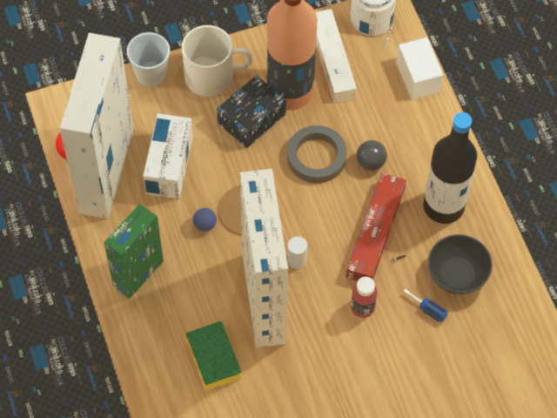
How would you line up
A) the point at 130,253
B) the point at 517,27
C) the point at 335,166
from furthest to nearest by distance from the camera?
the point at 517,27 → the point at 335,166 → the point at 130,253

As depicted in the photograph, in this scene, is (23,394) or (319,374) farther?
(23,394)

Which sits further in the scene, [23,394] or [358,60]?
[23,394]

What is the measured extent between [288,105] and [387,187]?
0.255m

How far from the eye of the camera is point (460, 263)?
2.786 m

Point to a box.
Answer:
[134,251]

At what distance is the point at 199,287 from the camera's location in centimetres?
276.5

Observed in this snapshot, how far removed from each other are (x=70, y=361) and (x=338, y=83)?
1146mm

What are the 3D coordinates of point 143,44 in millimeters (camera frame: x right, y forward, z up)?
(-252, 2932, 306)

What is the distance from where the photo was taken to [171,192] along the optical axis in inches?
111.32

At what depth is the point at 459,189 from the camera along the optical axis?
271.3 centimetres

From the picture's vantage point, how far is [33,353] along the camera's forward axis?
3.702 meters

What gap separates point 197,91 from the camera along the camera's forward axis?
2936 millimetres

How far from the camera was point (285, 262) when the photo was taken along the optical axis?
2450 millimetres

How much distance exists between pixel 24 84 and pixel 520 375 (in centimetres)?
182.2

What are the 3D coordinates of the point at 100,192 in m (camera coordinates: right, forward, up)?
(-0.309, 2.735, 0.030)

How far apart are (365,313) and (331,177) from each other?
0.909 ft

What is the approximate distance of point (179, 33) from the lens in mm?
4117
